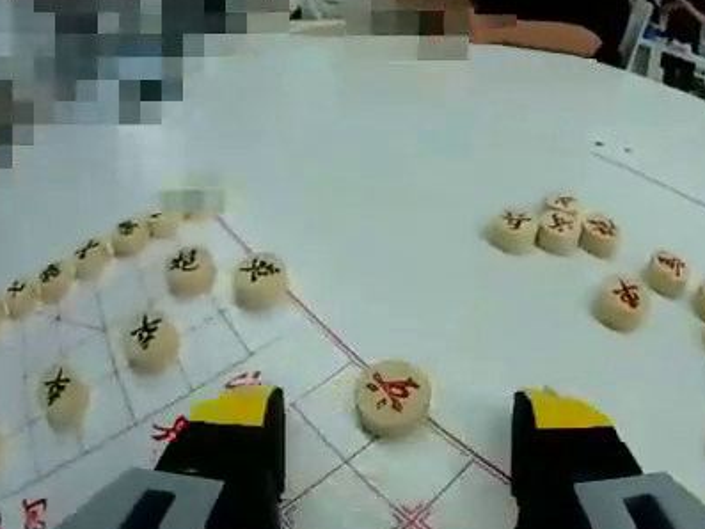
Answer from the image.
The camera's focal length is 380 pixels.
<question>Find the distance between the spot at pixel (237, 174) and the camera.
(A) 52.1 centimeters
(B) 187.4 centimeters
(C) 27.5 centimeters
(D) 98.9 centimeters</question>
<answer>(C) 27.5 centimeters</answer>
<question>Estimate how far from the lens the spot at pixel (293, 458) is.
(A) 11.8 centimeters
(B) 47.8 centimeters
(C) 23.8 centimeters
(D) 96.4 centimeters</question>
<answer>(A) 11.8 centimeters</answer>
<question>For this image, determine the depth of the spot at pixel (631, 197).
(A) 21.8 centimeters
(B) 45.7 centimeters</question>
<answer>(A) 21.8 centimeters</answer>
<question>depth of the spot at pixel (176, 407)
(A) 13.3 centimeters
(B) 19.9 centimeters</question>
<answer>(A) 13.3 centimeters</answer>
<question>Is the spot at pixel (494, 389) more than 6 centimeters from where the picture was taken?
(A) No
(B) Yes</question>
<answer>(B) Yes</answer>
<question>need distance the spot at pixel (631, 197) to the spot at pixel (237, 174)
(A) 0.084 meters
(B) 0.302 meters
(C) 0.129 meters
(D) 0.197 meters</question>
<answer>(B) 0.302 meters</answer>
